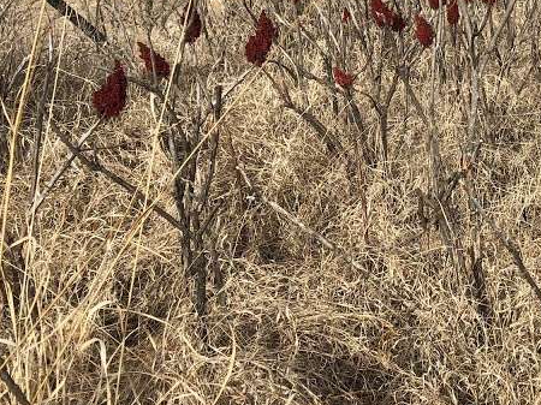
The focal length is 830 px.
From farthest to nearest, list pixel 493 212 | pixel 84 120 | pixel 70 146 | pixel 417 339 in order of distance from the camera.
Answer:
pixel 84 120 > pixel 493 212 > pixel 417 339 > pixel 70 146

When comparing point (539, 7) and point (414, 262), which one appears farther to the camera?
point (539, 7)

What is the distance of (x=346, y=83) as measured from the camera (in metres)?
2.38

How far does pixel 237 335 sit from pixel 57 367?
1.90 feet

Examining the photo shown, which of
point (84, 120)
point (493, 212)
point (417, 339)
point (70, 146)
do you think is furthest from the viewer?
point (84, 120)

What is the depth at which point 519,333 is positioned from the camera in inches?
80.7

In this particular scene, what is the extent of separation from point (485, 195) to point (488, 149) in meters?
0.39

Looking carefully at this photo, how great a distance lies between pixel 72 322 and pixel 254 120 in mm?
1871

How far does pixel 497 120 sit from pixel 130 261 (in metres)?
1.63

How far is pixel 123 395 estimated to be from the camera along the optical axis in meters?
2.01

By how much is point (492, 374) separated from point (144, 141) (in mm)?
1532

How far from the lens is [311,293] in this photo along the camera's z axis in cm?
231

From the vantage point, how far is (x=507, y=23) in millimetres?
3761

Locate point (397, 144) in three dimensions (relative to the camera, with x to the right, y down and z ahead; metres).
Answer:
(0.49, -0.22, 3.21)

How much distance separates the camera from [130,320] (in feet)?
8.10

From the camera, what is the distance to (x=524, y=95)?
12.5 ft

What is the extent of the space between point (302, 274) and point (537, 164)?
1094mm

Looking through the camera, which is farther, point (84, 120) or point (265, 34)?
point (84, 120)

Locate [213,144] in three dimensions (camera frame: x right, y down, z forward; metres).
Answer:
(-0.14, -0.15, 2.22)

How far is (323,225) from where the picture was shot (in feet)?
9.29

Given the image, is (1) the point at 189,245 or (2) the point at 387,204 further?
(2) the point at 387,204

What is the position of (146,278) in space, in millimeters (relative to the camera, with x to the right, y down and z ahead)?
(-355, 216, 2558)

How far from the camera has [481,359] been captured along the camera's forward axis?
1.99 metres
